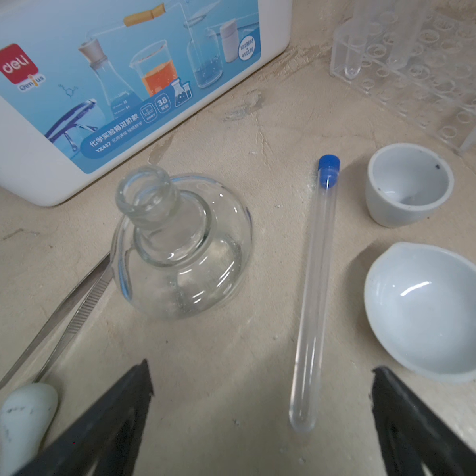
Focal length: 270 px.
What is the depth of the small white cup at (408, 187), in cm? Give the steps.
True span ≈ 4.6 cm
Edge pixels: (394, 144), (419, 219)
Apparent span = √((419 - 394)² + (219 - 144)²) = 79 px
Depth = focal length × true span / apparent span = 270 × 4.6 / 79 = 15.7 cm
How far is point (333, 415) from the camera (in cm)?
14.0
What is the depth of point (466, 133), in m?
0.204
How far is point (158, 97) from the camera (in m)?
0.208
